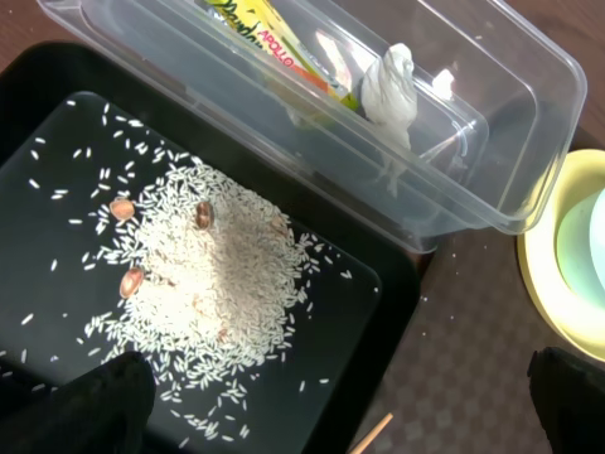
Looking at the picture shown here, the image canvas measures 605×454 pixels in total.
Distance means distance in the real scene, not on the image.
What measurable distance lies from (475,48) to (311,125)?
0.483 ft

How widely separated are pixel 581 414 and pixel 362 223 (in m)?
0.22

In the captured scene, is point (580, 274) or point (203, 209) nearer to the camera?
point (203, 209)

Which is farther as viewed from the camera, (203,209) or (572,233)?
(572,233)

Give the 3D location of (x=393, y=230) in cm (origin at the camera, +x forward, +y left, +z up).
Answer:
(30.8, -7.0, -0.2)

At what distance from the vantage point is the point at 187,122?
27.9cm

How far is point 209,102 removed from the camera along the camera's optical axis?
29.0cm

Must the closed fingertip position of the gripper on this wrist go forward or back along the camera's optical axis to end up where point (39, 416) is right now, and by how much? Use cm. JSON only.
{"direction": "back", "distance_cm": 2.7}

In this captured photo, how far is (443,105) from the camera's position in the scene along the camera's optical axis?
34.7 cm

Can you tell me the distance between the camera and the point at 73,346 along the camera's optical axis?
25.4 cm

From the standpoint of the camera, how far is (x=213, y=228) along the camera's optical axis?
280 millimetres

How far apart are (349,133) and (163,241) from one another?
0.464 feet

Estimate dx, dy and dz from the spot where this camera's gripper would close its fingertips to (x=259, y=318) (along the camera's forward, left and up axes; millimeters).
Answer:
(182, 36, -26)

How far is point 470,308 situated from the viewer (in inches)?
12.47

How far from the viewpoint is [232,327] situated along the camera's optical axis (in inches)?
10.71

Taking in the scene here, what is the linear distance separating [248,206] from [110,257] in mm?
93

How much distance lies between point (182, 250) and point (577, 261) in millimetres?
312

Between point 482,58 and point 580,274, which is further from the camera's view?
point 580,274

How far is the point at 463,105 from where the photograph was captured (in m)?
0.34

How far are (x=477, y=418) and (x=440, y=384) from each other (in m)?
0.04

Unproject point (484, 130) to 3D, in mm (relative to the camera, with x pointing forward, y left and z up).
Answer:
(338, -156, 83)

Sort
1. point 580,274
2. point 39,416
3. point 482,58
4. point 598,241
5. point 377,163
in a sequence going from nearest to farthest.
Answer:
1. point 39,416
2. point 377,163
3. point 482,58
4. point 580,274
5. point 598,241

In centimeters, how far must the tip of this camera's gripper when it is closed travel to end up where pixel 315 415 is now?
20.2

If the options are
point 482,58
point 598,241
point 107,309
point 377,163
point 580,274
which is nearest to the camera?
point 377,163

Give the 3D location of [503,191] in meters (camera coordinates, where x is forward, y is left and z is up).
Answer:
(0.258, -0.132, 0.024)

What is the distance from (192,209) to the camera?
28.4 centimetres

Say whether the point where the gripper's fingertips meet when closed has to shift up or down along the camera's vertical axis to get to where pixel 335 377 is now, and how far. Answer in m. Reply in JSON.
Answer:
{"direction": "down", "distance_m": 0.070}
